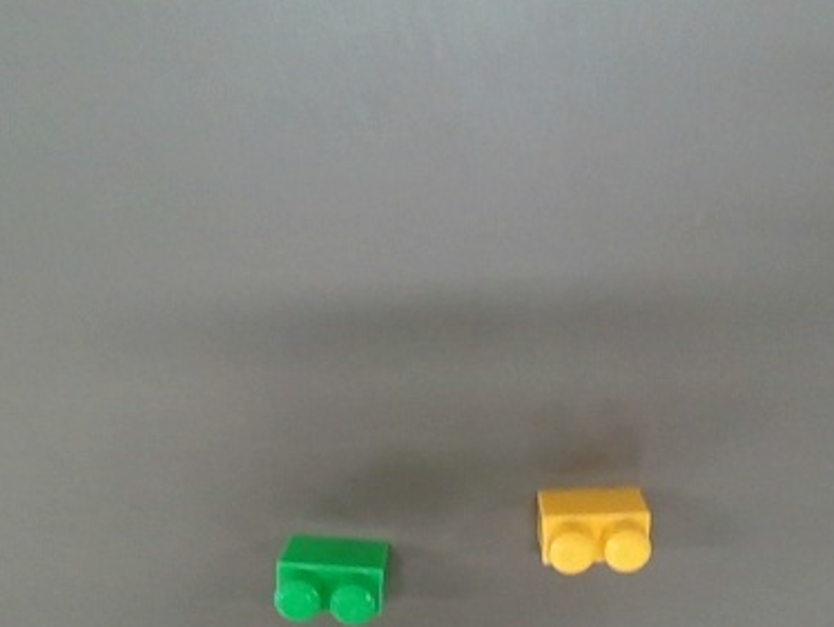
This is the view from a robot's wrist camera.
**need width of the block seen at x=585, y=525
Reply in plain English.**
About 6 centimetres across.

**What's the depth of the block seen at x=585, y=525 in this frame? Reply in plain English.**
Depth: 50 centimetres.

